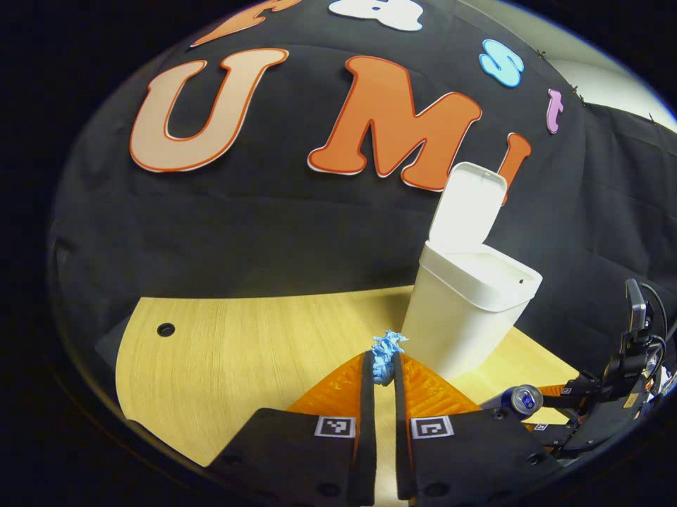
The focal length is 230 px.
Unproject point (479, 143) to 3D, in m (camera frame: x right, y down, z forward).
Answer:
(0.361, -0.351, 0.456)

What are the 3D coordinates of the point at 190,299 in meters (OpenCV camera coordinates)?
(-0.423, 0.137, 0.524)

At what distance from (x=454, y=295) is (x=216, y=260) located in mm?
492

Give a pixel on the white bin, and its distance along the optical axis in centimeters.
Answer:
(468,310), 28.7 centimeters

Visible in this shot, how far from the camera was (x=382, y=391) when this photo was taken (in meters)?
0.340

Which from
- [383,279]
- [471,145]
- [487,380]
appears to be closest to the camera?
[487,380]

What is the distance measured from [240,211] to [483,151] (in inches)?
25.12

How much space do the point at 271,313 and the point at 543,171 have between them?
45.77 inches

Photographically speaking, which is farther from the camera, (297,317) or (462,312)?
(297,317)

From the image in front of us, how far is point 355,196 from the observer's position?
1.579 feet

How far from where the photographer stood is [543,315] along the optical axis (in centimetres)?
63.7

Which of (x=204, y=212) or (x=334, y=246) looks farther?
(x=334, y=246)

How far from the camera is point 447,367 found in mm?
338

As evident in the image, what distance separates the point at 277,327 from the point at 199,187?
39.1 centimetres

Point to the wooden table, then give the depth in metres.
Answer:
[235, 352], 0.408 metres

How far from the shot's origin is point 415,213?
1.802 ft

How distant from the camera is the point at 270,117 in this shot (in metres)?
0.331

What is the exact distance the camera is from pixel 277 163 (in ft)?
1.284

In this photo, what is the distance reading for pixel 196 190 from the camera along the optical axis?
366 mm
